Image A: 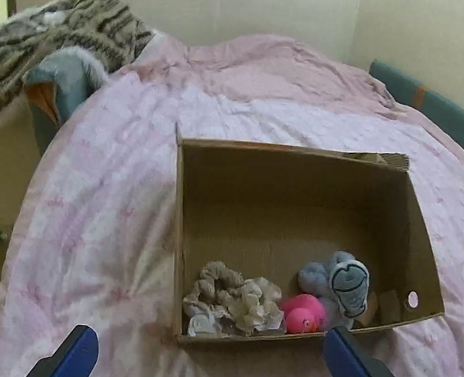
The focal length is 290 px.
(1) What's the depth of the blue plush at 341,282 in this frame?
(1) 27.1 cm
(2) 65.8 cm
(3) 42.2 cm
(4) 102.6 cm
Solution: 1
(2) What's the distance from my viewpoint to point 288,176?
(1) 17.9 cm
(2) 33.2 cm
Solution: 2
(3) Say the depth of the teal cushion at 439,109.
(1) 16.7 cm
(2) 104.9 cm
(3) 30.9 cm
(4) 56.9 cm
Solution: 2
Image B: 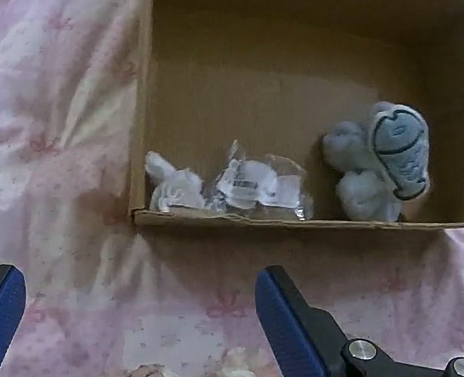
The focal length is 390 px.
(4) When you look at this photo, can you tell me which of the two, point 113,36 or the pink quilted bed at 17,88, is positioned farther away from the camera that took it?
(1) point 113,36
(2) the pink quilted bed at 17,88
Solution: 1
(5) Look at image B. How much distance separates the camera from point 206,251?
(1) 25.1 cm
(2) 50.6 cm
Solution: 1
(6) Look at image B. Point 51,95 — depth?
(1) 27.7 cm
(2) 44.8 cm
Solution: 1
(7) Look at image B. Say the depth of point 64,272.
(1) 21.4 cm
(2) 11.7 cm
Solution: 1
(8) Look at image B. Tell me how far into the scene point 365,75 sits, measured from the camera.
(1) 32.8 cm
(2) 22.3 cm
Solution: 1
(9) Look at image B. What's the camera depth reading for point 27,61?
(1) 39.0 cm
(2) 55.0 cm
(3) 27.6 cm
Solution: 3
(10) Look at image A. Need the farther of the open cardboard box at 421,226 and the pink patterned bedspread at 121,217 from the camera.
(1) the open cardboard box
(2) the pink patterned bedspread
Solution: 2
